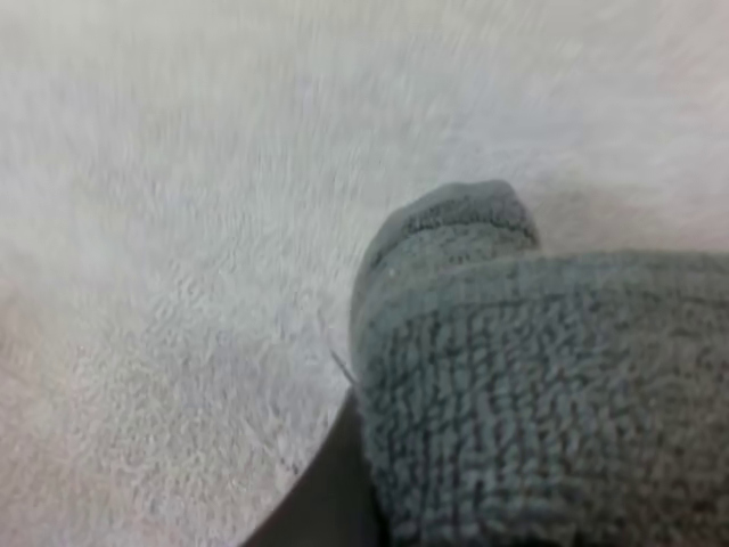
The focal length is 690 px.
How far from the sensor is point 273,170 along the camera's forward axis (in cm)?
38.1

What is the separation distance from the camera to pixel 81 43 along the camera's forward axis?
45.3 cm

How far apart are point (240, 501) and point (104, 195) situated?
0.662ft

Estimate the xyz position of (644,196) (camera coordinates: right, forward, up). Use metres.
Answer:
(0.120, 0.309, 0.039)

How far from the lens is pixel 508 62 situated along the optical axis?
346 mm

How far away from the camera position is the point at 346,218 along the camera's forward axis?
0.359 metres

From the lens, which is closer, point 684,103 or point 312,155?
point 684,103

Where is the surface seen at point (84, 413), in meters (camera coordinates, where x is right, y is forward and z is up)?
(-0.160, 0.389, -0.072)

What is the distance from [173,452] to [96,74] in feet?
0.803

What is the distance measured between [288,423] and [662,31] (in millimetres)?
256

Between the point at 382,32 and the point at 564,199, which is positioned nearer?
the point at 564,199

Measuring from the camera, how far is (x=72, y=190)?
429mm

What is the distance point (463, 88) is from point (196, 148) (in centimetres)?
15.7

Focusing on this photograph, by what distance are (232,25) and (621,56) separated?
0.222 metres

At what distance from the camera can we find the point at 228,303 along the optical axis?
0.372 m

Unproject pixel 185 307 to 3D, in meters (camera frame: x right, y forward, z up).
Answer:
(-0.103, 0.382, -0.013)

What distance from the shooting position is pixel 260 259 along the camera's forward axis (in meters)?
0.371

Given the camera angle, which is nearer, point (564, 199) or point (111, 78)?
point (564, 199)

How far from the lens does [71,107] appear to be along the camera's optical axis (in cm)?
44.4

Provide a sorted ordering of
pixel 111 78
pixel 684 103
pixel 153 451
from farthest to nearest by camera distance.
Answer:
pixel 111 78 > pixel 153 451 > pixel 684 103

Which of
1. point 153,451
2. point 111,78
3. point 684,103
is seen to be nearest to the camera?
point 684,103

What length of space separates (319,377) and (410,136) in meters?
0.131

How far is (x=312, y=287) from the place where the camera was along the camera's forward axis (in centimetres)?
35.7
